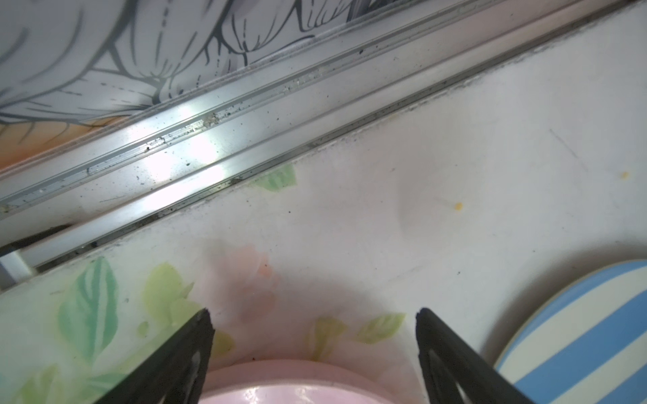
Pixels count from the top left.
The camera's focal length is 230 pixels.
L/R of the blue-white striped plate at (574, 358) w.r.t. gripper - right
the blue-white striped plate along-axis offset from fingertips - 3.0 centimeters
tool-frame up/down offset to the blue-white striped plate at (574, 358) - down: 7.6 centimeters
